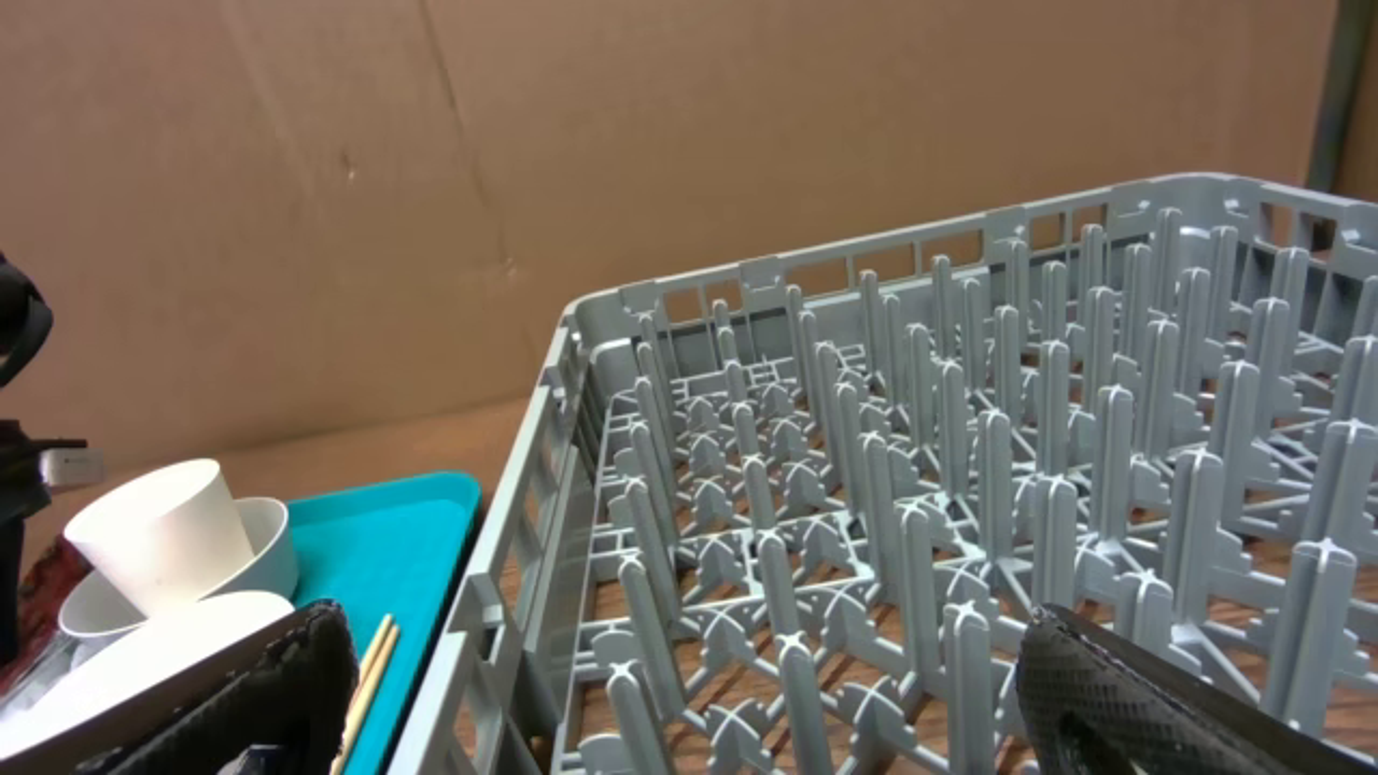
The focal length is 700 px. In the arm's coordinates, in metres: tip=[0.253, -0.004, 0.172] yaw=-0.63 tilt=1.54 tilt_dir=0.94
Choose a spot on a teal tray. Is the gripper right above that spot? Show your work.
Teal tray: pixel (380, 534)
Spot straight below the gripper: below the image
Error right in the image ≈ -0.253 m
Error up in the image ≈ 0.315 m
Image right, in the arm's axes = (cos(yaw), sin(yaw)) = (cos(-0.63), sin(-0.63)) = (0.808, -0.589)
Image up, in the arm's axes = (-sin(yaw), cos(yaw)) = (0.589, 0.808)
Move = error right × image right + error up × image up = -0.253 × (0.808, -0.589) + 0.315 × (0.589, 0.808) = (-0.019, 0.404) m
Goal = tip + move = (0.253, -0.004) + (-0.019, 0.404) = (0.234, 0.400) m
Length of the move = √((-0.019)² + 0.404²) = 0.404 m
Lined up (within 0.02 m)? 0.404 ≥ 0.02, so no
